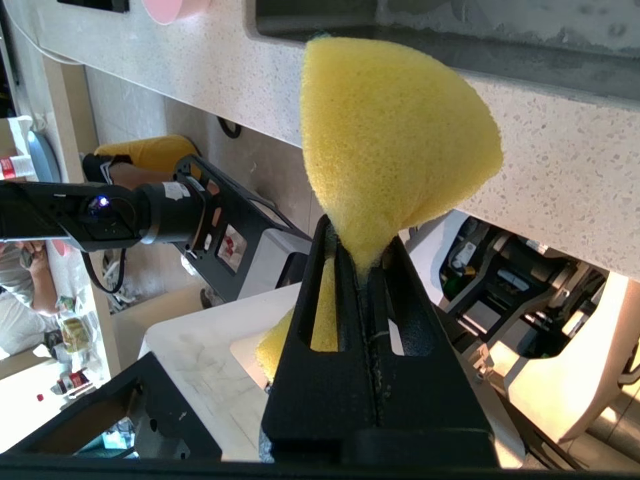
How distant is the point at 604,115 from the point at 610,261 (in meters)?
0.09

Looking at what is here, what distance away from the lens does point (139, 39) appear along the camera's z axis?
648 mm

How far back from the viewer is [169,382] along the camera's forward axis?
0.29 meters

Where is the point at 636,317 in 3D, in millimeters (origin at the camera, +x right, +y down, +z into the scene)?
(633, 154, 862)

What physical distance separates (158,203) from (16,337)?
392.8 centimetres

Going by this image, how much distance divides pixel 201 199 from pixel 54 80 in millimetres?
772

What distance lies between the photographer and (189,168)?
659 millimetres

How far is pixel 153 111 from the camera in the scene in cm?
268.5

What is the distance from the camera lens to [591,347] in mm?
925

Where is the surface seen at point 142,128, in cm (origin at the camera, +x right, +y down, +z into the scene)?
(-119.2, -74.9, 286.0)

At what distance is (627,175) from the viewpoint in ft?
0.86

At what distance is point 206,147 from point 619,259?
225.2cm

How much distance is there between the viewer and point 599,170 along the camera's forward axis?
271mm

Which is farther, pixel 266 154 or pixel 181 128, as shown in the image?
pixel 181 128

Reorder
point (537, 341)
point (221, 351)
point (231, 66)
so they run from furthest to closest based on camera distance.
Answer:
point (537, 341), point (231, 66), point (221, 351)

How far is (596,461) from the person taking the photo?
1149mm

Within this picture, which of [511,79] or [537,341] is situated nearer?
[511,79]
